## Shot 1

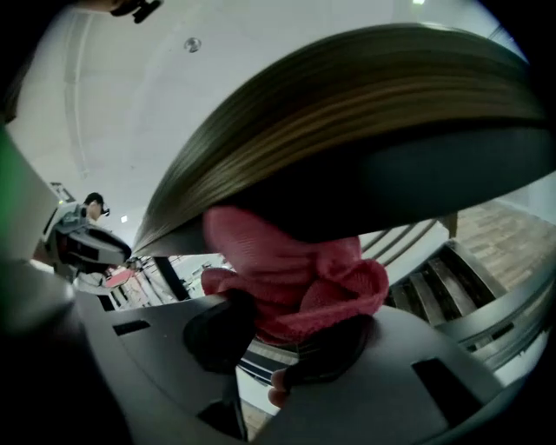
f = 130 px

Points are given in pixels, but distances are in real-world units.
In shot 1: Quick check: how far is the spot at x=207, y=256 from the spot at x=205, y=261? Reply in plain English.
The 3D distance between the spot at x=207, y=256 and the spot at x=205, y=261 comes to 0.20 m.

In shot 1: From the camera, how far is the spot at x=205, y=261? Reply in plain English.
The depth of the spot at x=205, y=261 is 4.35 m.

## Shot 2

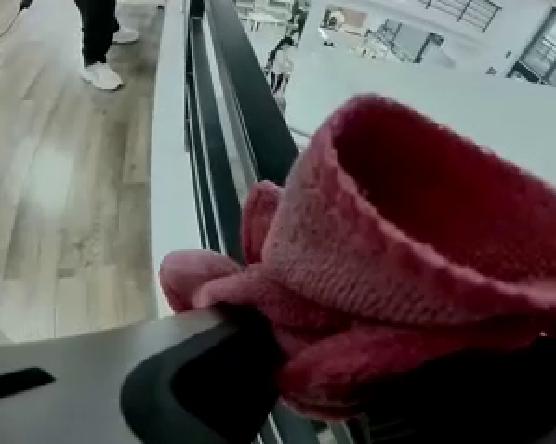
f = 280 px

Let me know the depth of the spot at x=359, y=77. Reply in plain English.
Judging by eye, the spot at x=359, y=77 is 2.33 m from the camera.

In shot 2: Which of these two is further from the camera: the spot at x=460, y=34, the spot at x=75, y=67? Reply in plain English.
Of the spot at x=460, y=34 and the spot at x=75, y=67, the one sitting further away is the spot at x=460, y=34.

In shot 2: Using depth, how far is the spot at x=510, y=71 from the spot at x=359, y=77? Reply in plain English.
The Euclidean distance from the spot at x=510, y=71 to the spot at x=359, y=77 measures 6.73 m.

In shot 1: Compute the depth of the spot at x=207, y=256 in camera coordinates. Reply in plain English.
The camera's distance to the spot at x=207, y=256 comes out to 4.43 m.

